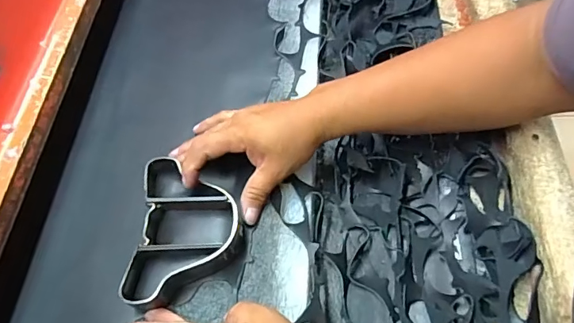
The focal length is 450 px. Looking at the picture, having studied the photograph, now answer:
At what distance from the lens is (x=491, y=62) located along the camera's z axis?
37.2cm

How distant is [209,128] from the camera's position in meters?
0.466

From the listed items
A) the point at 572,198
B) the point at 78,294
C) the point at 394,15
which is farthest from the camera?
the point at 394,15

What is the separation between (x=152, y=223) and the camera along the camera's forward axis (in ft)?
1.383

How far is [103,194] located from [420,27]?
414 mm

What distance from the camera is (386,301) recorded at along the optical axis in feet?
1.329

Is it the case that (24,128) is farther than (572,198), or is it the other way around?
(24,128)

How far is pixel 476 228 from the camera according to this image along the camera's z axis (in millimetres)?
408

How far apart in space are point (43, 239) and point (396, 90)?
0.384 meters

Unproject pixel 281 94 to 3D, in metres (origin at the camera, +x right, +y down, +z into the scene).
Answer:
(-0.006, -0.076, 0.507)

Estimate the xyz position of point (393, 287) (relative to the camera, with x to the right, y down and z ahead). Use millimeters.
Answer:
(98, 115, 413)

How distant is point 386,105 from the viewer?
1.323 ft

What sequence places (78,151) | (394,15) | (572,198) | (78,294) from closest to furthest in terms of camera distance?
1. (572,198)
2. (78,294)
3. (78,151)
4. (394,15)

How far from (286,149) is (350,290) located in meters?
0.142

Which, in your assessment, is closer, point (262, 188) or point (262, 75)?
point (262, 188)

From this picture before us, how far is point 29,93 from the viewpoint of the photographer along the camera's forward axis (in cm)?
44.8

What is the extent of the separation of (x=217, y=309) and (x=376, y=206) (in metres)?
0.177

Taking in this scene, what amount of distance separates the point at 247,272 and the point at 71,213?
0.203 m

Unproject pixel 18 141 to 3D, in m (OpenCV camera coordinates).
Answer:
(-0.248, -0.018, 0.422)

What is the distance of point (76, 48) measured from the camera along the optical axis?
0.501 m

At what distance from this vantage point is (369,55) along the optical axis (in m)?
0.554

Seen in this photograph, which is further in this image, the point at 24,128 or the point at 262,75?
the point at 262,75

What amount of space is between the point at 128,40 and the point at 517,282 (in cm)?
52.1
